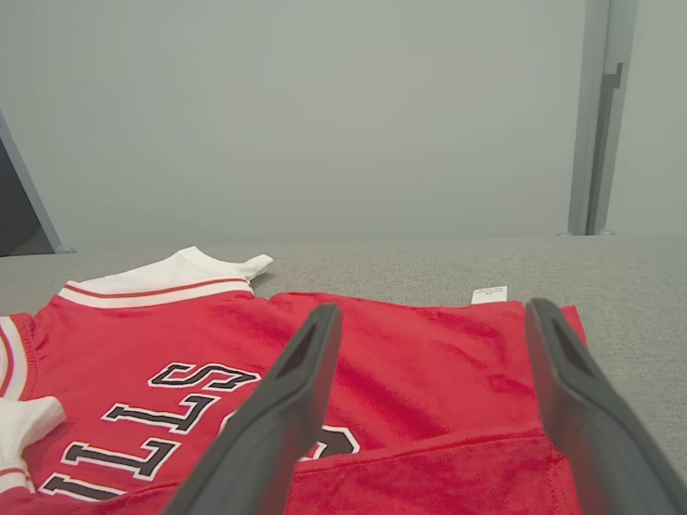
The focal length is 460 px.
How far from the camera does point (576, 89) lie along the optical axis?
63.3 cm

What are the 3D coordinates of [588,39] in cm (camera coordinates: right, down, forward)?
(33.8, -30.7, 60.3)

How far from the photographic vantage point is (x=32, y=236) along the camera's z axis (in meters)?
1.895

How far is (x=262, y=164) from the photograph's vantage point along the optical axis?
0.810 meters

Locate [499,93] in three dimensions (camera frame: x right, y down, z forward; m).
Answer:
(0.230, -0.245, 0.663)

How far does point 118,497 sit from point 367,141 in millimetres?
613

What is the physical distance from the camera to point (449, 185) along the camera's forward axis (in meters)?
0.746

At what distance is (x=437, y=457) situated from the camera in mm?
203

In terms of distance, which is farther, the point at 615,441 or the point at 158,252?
the point at 158,252

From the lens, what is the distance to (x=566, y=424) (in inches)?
2.91

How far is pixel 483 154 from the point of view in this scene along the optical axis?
2.328ft

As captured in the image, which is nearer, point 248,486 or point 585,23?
point 248,486

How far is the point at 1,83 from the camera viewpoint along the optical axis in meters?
0.856

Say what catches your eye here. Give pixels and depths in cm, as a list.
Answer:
- garment (139, 331): 36.2 cm

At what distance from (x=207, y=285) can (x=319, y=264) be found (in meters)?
0.107

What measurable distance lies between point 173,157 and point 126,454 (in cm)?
66.5

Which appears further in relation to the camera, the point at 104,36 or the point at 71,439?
the point at 104,36

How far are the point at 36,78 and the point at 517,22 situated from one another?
76.2 centimetres
